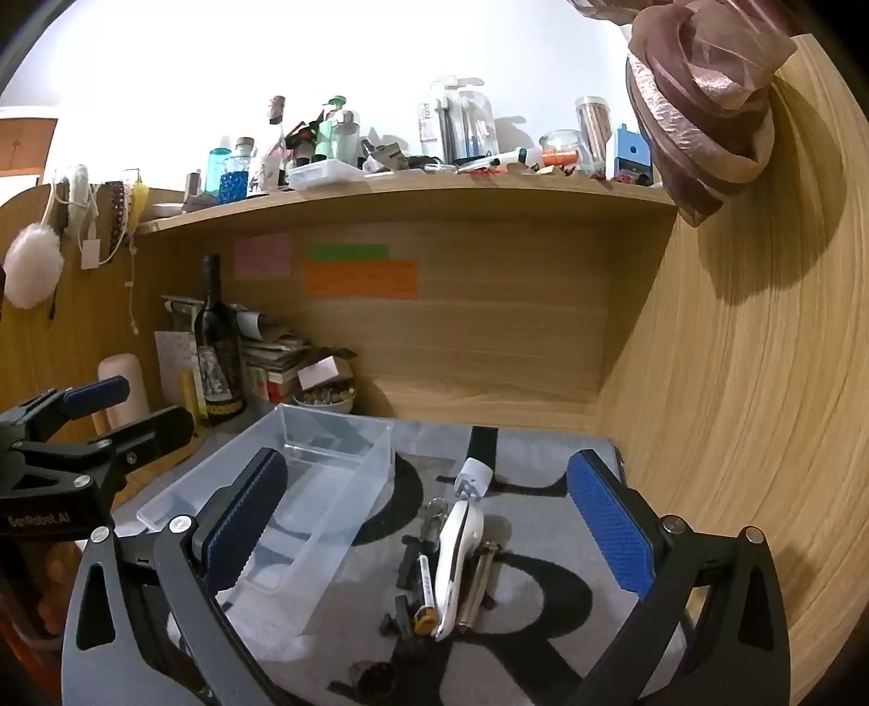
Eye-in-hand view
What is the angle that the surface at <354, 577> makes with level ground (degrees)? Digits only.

0

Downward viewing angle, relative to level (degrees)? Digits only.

15

